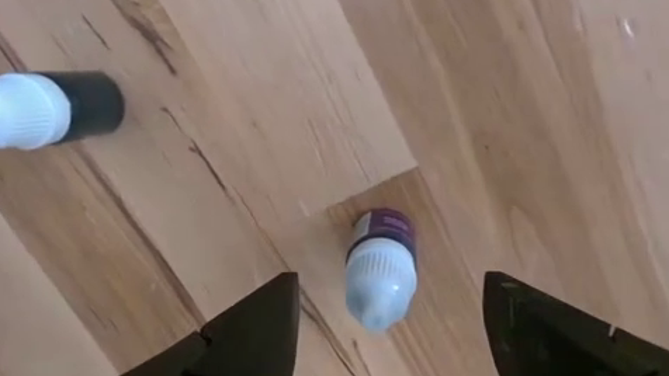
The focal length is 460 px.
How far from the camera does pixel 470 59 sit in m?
0.12

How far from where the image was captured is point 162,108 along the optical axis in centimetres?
13.8

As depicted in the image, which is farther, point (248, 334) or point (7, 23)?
point (7, 23)

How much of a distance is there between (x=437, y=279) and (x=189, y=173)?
0.08m

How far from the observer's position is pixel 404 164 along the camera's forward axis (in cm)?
13.2

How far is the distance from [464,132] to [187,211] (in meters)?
0.09

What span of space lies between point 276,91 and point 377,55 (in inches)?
1.19

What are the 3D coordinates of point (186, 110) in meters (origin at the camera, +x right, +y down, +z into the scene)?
(-0.044, -0.023, 0.137)

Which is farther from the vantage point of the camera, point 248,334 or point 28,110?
point 28,110

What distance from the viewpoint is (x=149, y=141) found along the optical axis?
0.14 meters

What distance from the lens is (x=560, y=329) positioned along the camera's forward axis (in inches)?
2.81

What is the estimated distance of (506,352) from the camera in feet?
0.29

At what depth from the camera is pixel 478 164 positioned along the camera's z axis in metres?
0.13

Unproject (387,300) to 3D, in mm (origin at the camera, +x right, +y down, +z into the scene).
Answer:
(12, 25, 100)

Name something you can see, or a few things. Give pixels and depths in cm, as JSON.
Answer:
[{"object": "purple-bodied food coloring bottle", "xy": [377, 267], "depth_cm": 10.5}]

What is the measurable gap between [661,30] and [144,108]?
0.14 m

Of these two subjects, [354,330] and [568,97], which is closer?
[568,97]

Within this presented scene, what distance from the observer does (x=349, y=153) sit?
13.4 cm
